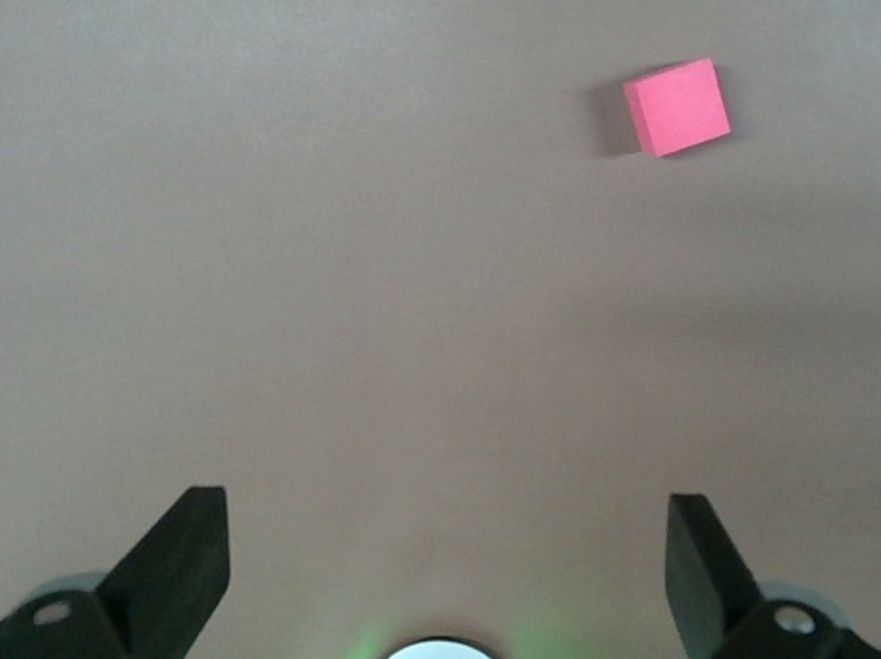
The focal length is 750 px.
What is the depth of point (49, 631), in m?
0.10
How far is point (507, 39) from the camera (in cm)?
61.2
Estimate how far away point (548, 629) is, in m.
0.73
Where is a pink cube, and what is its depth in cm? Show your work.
Pixel: (675, 101)
Edges: (635, 121), (720, 94)
Size in pixels = sqrt((720 - 635)**2 + (121 - 94)**2) = 89 px
True size ~ 6.5 cm
Depth = focal length * true size / size in pixels = 750 * 6.5 / 89 = 54.8 cm
